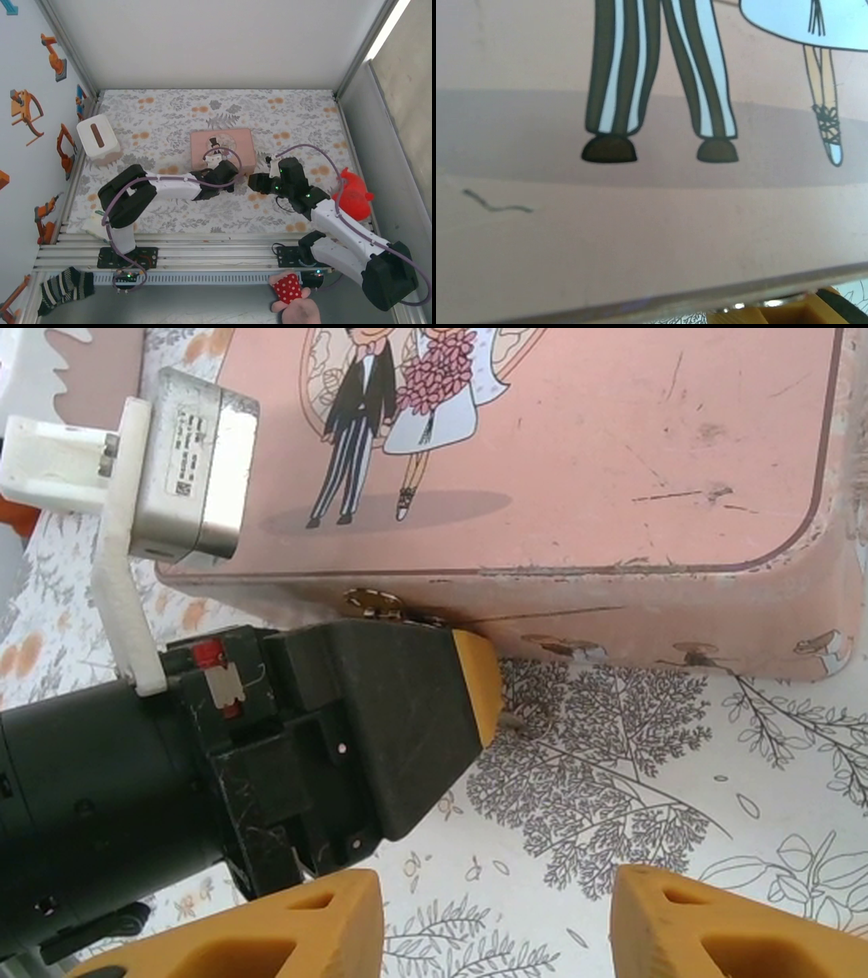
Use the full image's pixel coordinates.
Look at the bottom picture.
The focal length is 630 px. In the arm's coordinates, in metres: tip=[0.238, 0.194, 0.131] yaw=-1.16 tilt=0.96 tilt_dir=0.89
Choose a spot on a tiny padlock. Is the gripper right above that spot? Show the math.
Tiny padlock: pixel (375, 604)
Spot straight below the gripper: (714, 901)
Error right in the picture ≈ -0.075 m
Error up in the picture ≈ 0.088 m
Picture right, in the arm's axes = (cos(yaw), sin(yaw)) = (cos(-1.16), sin(-1.16)) = (0.399, -0.917)
Picture up, in the arm's axes = (-sin(yaw), cos(yaw)) = (0.917, 0.399)
Move = error right × picture right + error up × picture up = -0.075 × (0.399, -0.917) + 0.088 × (0.917, 0.399) = (0.051, 0.104) m
New position = tip + move = (0.238, 0.194) + (0.051, 0.104) = (0.289, 0.298) m
Distance to move = √(0.051² + 0.104²) = 0.116 m
Lined up (within 0.02 m)? 0.116 ≥ 0.02, so no
